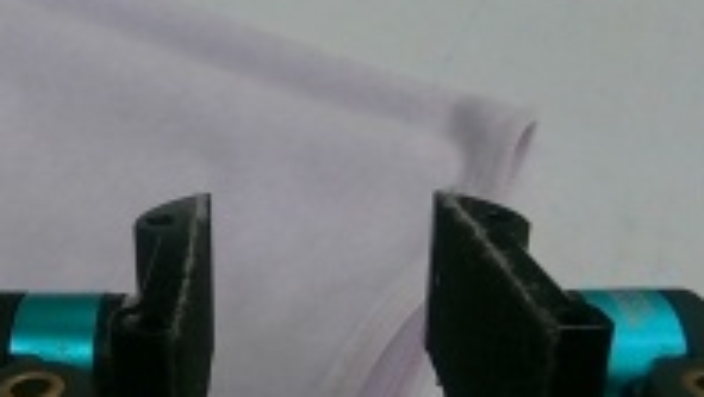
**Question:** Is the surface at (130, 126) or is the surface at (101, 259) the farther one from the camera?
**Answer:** The surface at (130, 126).

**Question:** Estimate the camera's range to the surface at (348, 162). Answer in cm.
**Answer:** 20.9 centimetres.

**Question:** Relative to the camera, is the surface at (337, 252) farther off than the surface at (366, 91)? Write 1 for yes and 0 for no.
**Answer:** 0

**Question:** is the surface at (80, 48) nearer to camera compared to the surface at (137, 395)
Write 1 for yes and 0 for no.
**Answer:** 0

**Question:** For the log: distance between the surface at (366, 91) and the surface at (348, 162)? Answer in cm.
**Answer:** 2.8 centimetres.

